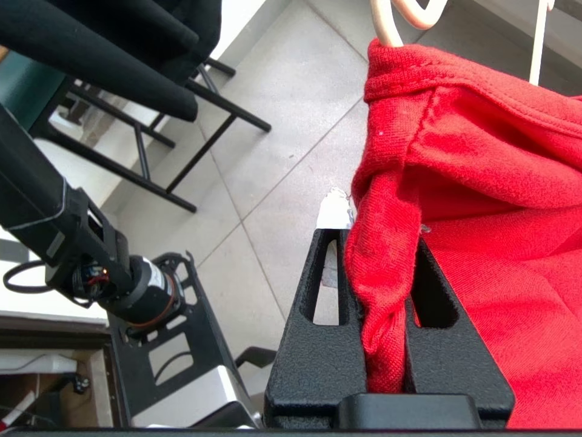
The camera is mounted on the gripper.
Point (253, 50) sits 153.4 centimetres from the camera.
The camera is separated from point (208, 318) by 59.4 centimetres.
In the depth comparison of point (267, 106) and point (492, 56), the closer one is point (492, 56).
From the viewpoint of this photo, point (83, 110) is 151.0 centimetres away.
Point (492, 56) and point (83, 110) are 138.9 centimetres apart.
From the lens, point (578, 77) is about 69.2 centimetres away.
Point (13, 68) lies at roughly 97.9 centimetres from the camera.
